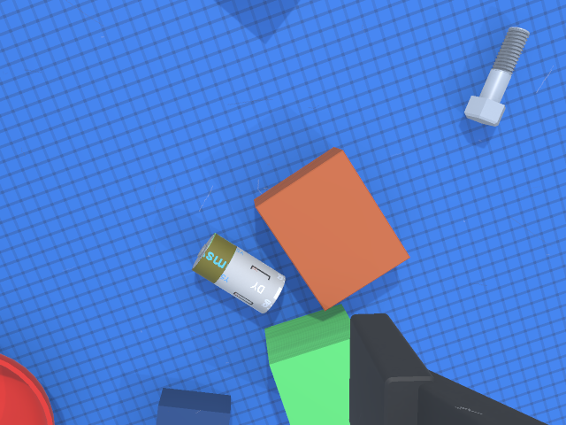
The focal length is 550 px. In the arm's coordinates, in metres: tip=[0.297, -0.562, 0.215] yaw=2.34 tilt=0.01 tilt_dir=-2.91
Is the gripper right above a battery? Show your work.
Battery: at (239, 274)
Spot straight below the gripper: (198, 206)
Gap right in the picture ≈ 0.024 m
Gap up in the picture ≈ -0.036 m
Picture right, in the arm's axes = (cos(yaw), sin(yaw)) = (cos(2.34), sin(2.34)) = (-0.696, 0.718)
Picture up, in the arm's axes = (-sin(yaw), cos(yaw)) = (-0.718, -0.696)
Move = gap right × picture right + gap up × picture up = 0.024 × (-0.696, 0.718) + (-0.036) × (-0.718, -0.696) = (0.009, 0.042) m
New position = tip + move = (0.297, -0.562) + (0.009, 0.042) = (0.306, -0.520) m
Length of the move = √(0.009² + 0.042²) = 0.043 m
Lined up (within 0.02 m)? 0.043 ≥ 0.02, so no
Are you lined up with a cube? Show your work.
Cube: at (312, 367)
Spot straight below the gripper: (198, 206)
Gap right in the picture ≈ 0.062 m
Gap up in the picture ≈ -0.081 m
Picture right, in the arm's axes = (cos(yaw), sin(yaw)) = (cos(2.34), sin(2.34)) = (-0.696, 0.718)
Picture up, in the arm's axes = (-sin(yaw), cos(yaw)) = (-0.718, -0.696)
Move = gap right × picture right + gap up × picture up = 0.062 × (-0.696, 0.718) + (-0.081) × (-0.718, -0.696) = (0.015, 0.101) m
New position = tip + move = (0.297, -0.562) + (0.015, 0.101) = (0.312, -0.461) m
Length of the move = √(0.015² + 0.101²) = 0.102 m
Lined up (within 0.02 m)? 0.102 ≥ 0.02, so no
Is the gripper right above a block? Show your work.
Block: at (331, 227)
Spot straight below the gripper: (198, 206)
Gap right in the picture ≈ 0.076 m
Gap up in the picture ≈ -0.009 m
Picture right, in the arm's axes = (cos(yaw), sin(yaw)) = (cos(2.34), sin(2.34)) = (-0.696, 0.718)
Picture up, in the arm's axes = (-sin(yaw), cos(yaw)) = (-0.718, -0.696)
Move = gap right × picture right + gap up × picture up = 0.076 × (-0.696, 0.718) + (-0.009) × (-0.718, -0.696) = (-0.046, 0.061) m
New position = tip + move = (0.297, -0.562) + (-0.046, 0.061) = (0.251, -0.501) m
Length of the move = √((-0.046)² + 0.061²) = 0.076 m
Lined up (within 0.02 m)? 0.076 ≥ 0.02, so no
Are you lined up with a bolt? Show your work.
Bolt: at (498, 80)
Spot straight below the gripper: (198, 206)
Gap right in the picture ≈ 0.171 m
Gap up in the picture ≈ 0.069 m
Picture right, in the arm's axes = (cos(yaw), sin(yaw)) = (cos(2.34), sin(2.34)) = (-0.696, 0.718)
Picture up, in the arm's axes = (-sin(yaw), cos(yaw)) = (-0.718, -0.696)
Move = gap right × picture right + gap up × picture up = 0.171 × (-0.696, 0.718) + 0.069 × (-0.718, -0.696) = (-0.169, 0.075) m
New position = tip + move = (0.297, -0.562) + (-0.169, 0.075) = (0.128, -0.487) m
Length of the move = √((-0.169)² + 0.075²) = 0.185 m
Lined up (within 0.02 m)? 0.185 ≥ 0.02, so no
